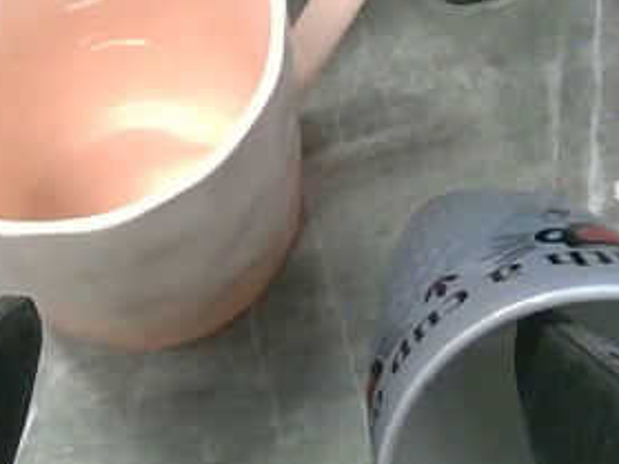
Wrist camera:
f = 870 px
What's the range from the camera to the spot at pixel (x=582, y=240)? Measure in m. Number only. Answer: 0.154
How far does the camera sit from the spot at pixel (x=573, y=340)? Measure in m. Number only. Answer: 0.128
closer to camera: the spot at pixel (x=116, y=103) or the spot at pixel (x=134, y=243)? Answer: spot at pixel (x=134, y=243)
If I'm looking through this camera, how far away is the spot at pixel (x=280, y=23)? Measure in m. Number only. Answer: 0.167
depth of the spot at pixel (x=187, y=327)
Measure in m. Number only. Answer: 0.219
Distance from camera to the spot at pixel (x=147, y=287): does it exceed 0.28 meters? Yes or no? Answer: No
